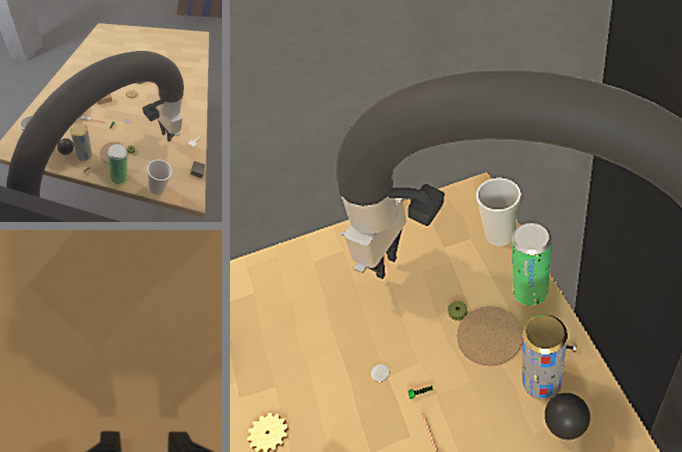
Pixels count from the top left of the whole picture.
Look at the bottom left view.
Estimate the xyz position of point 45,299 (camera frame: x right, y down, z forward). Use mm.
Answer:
(-34, -22, 172)

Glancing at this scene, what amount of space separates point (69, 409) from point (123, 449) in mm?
39

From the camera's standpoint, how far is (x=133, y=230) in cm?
16.5

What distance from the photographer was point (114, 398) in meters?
0.18

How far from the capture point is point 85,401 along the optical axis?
0.597ft

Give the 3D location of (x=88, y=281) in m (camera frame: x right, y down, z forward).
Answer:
(-0.011, -0.031, 0.170)

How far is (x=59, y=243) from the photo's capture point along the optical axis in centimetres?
16.7

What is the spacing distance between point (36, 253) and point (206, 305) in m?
0.09

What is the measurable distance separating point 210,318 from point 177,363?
0.03 meters

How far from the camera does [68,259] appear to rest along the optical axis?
0.551 feet

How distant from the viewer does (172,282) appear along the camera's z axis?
0.17m

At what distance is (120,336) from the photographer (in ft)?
0.57

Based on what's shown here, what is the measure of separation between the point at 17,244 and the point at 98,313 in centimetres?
5.4

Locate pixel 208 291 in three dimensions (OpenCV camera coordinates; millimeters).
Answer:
(51, -26, 170)

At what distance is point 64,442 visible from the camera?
0.19 m

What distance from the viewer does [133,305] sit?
17.2cm
